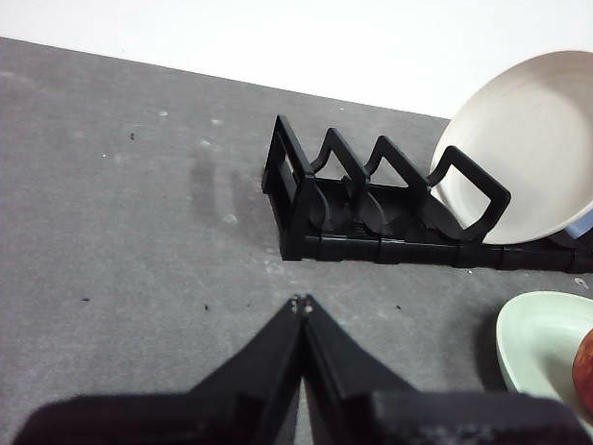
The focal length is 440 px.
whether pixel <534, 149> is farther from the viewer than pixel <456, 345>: yep
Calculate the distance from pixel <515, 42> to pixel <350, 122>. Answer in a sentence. They're about 36.2cm apart.
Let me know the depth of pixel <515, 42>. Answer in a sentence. That's 78.2cm.
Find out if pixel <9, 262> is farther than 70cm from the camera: nope
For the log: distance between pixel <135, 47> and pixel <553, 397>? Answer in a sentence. My estimate is 68.7cm.
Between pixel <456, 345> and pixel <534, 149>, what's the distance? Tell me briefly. About 22.8cm apart.
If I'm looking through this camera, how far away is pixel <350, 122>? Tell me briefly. Close to 68.8cm.
